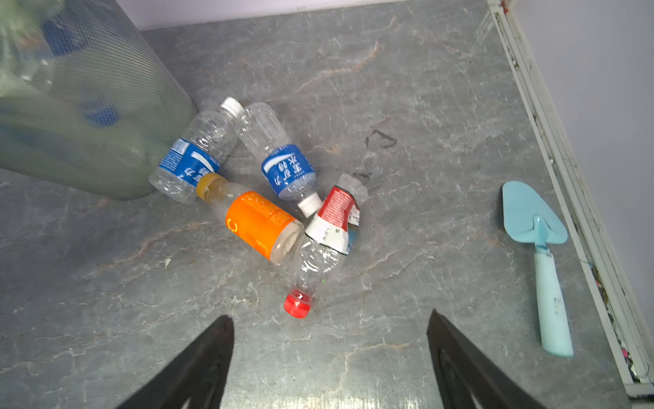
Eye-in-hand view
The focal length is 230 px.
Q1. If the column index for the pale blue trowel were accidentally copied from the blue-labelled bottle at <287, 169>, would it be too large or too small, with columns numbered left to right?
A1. too small

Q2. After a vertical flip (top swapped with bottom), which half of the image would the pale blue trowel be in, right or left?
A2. right

